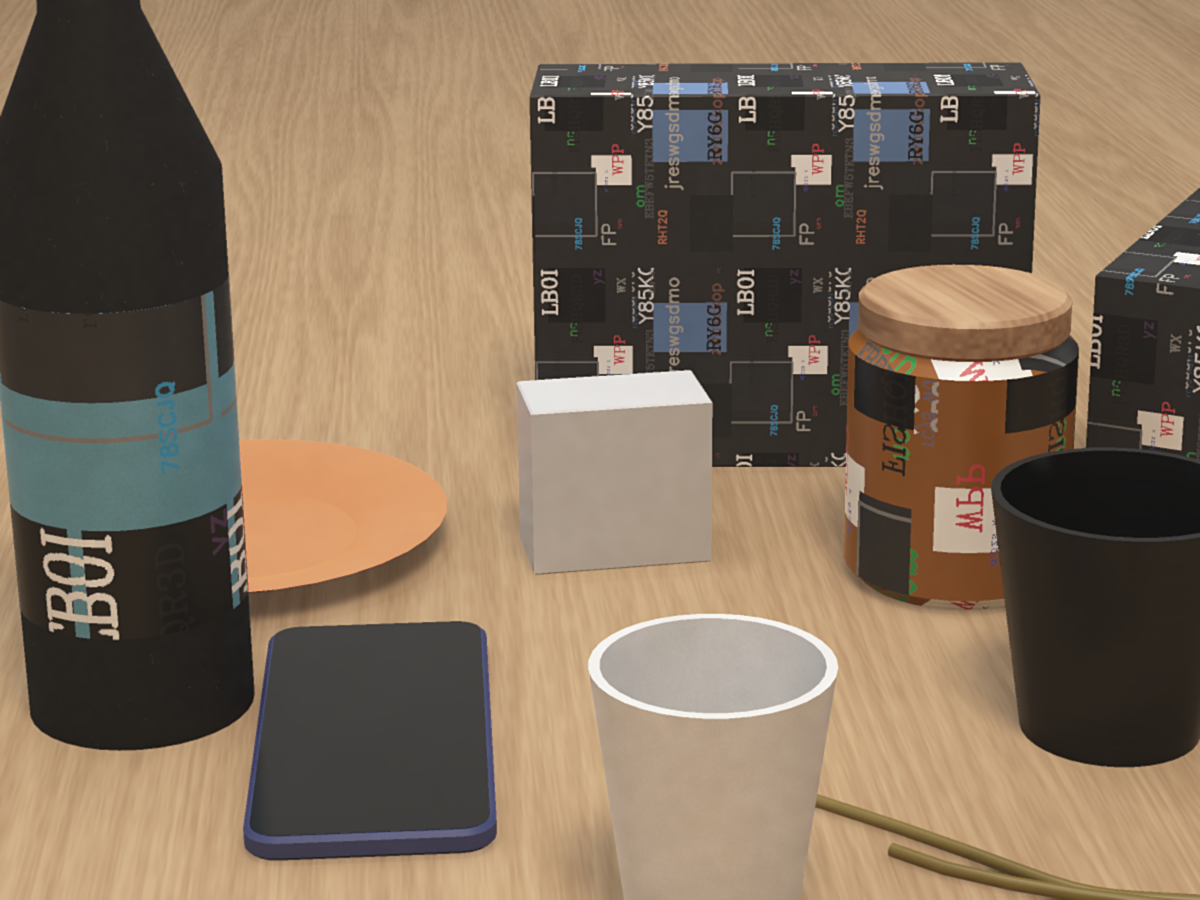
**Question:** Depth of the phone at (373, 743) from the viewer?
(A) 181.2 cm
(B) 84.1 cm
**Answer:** B

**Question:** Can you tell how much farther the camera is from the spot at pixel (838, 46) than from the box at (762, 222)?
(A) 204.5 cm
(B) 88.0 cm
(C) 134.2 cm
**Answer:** B

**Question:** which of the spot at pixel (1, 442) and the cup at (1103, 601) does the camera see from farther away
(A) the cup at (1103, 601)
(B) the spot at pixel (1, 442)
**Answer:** B

